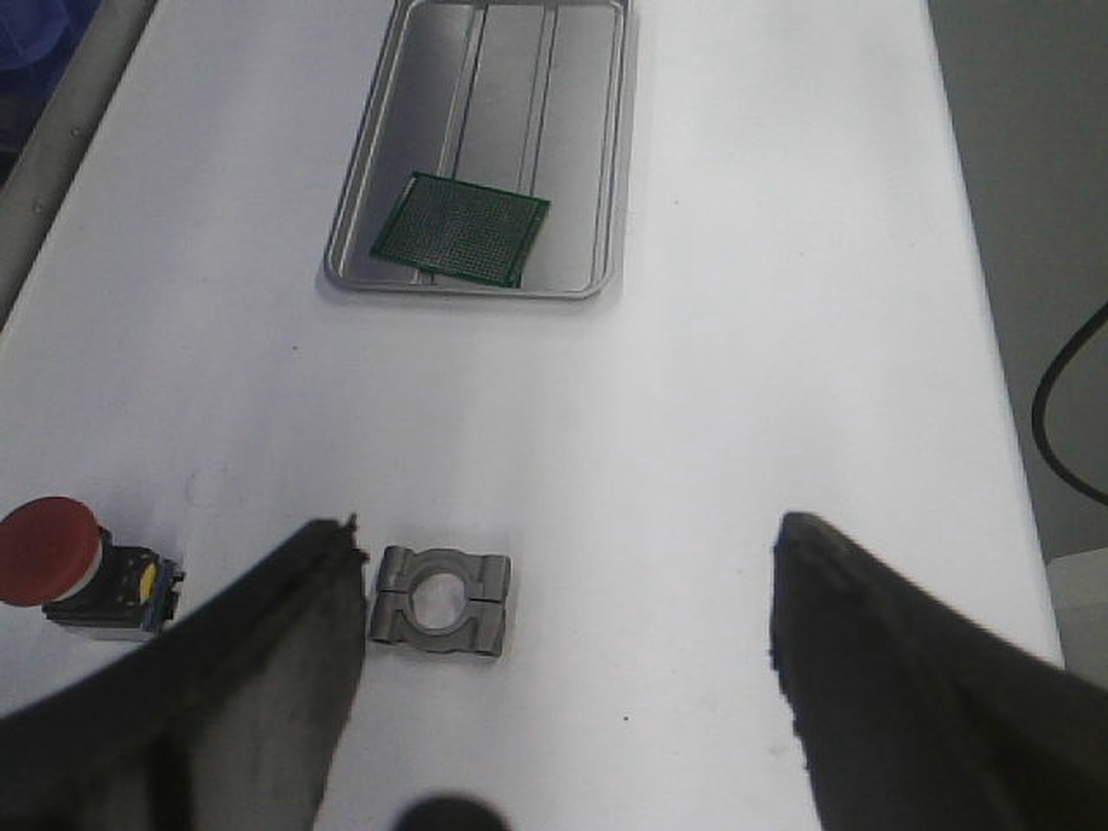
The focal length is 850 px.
The grey bracket width? Tell me briefly. 5.1 cm, roughly.
